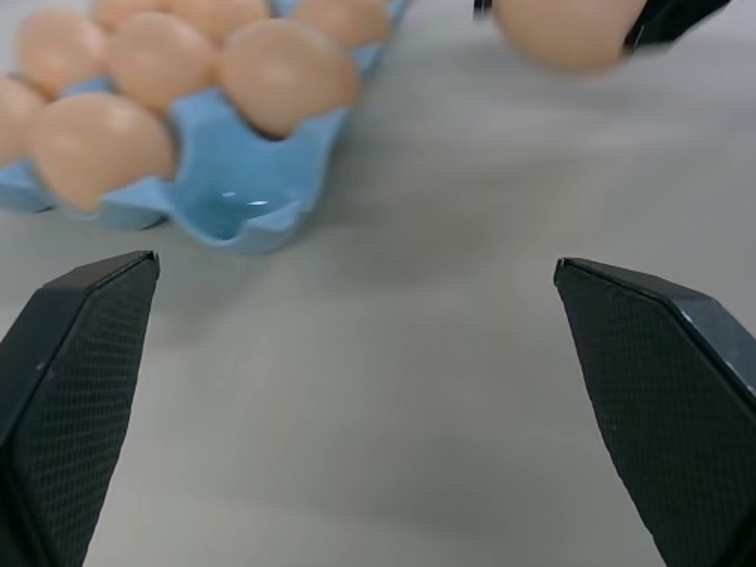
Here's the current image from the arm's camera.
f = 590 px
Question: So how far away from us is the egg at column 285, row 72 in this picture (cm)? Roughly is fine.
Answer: about 17 centimeters

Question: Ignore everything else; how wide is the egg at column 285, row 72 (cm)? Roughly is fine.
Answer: about 4 centimeters

